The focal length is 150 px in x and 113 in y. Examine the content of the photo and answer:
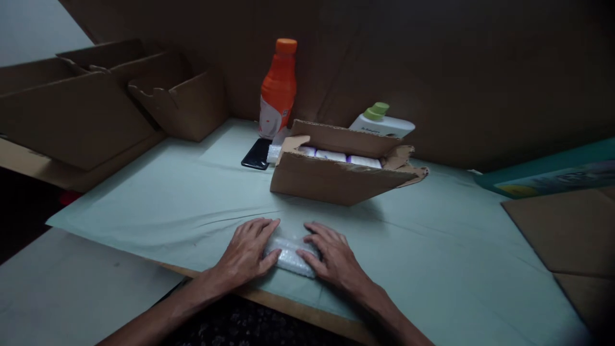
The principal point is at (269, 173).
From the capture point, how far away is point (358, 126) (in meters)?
0.411

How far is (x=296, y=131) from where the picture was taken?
308mm

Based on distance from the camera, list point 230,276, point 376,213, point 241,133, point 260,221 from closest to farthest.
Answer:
1. point 230,276
2. point 260,221
3. point 376,213
4. point 241,133

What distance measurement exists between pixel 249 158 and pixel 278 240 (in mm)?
292

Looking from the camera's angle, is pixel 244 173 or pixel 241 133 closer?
pixel 244 173

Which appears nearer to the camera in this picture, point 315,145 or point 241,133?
point 315,145

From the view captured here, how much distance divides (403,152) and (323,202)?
8.46 inches

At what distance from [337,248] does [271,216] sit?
14.9 centimetres

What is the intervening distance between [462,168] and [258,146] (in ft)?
2.326

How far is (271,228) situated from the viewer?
0.902 feet

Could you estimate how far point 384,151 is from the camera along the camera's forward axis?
0.314 m

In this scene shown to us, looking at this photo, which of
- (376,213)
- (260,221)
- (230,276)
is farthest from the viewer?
(376,213)

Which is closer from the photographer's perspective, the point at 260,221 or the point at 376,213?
the point at 260,221

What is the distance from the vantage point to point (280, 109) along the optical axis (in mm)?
406

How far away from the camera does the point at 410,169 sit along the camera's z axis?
25.6cm

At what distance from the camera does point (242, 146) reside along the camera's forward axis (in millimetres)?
488

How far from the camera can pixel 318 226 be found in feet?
1.066

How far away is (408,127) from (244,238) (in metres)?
0.522

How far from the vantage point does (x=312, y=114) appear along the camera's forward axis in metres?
0.480

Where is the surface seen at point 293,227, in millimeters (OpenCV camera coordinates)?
(54, 157, 334)

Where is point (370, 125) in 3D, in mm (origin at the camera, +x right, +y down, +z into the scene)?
(265, -169, 398)

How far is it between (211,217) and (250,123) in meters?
0.455

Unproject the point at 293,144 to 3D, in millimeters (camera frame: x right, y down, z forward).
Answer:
(48, -77, 299)
